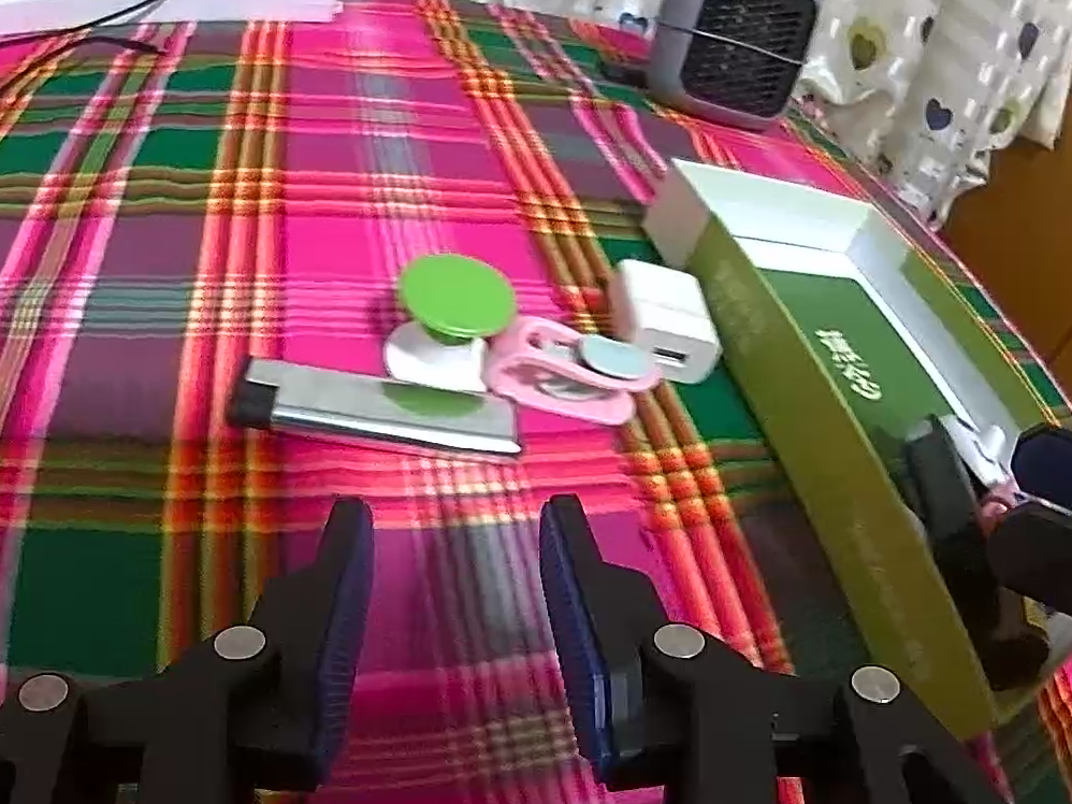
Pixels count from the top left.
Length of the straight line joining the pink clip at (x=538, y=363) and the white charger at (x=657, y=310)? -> About 0.054 metres.
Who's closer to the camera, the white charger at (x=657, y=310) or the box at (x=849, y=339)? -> The white charger, by the look of it.
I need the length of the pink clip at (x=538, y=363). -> Around 0.045 metres long.
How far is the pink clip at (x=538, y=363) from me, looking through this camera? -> It's about 0.186 metres away.
